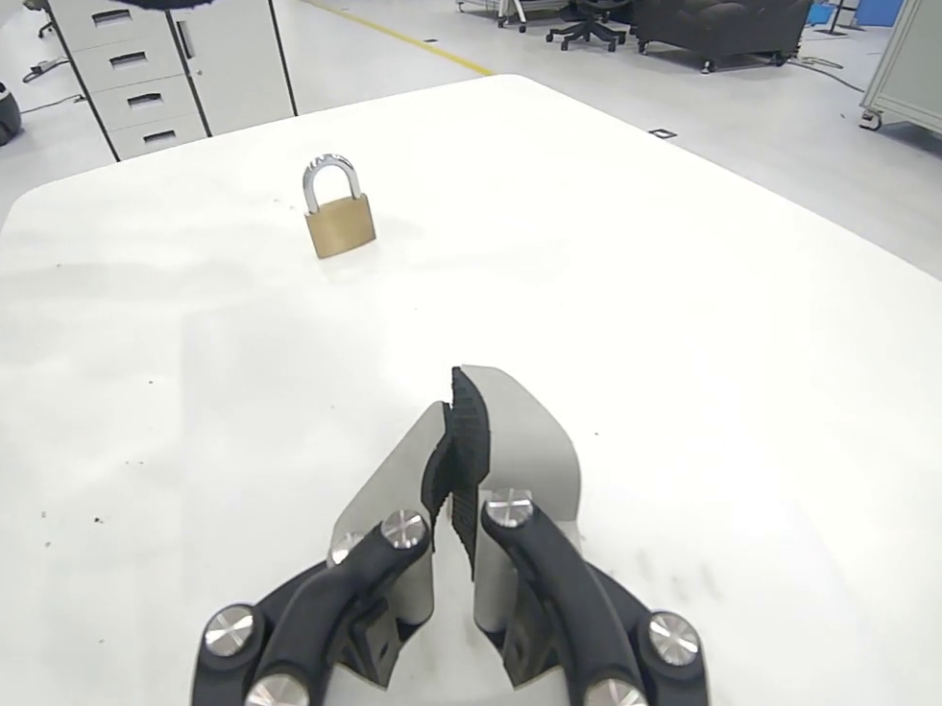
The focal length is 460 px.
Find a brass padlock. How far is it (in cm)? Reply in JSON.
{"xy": [342, 226], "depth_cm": 32.1}
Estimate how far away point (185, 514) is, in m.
0.191
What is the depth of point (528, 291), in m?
0.280
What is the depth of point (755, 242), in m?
0.300
